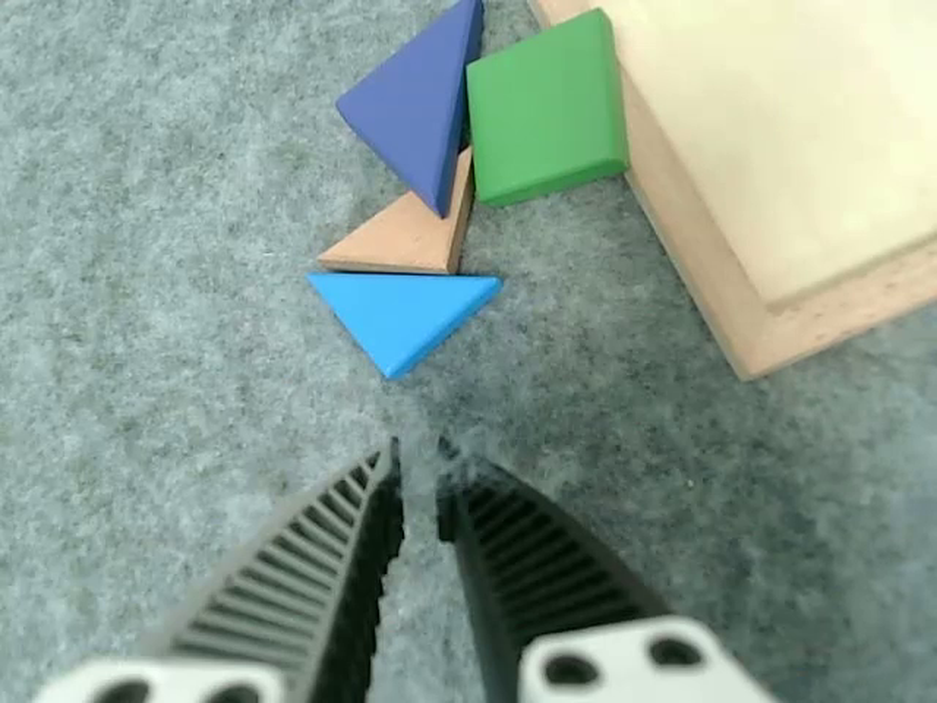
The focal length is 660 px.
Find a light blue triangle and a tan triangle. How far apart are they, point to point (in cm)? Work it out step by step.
Light blue triangle: pixel (403, 311), depth ~ 15.7 cm
Tan triangle: pixel (417, 236), depth ~ 16.0 cm
Offset in the image plane ~ 1.9 cm
Depth offset = 16.0 - 15.7 = 0.3 cm
Straight-line distance = sqrt(offset in the image plane**2 + depth offset**2) = sqrt(1.9**2 + 0.3**2) = 1.9 cm
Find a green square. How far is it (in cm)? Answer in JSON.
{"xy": [545, 107], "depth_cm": 15.1}
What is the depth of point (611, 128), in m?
0.145
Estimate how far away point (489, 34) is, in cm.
17.8
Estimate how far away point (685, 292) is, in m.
0.150
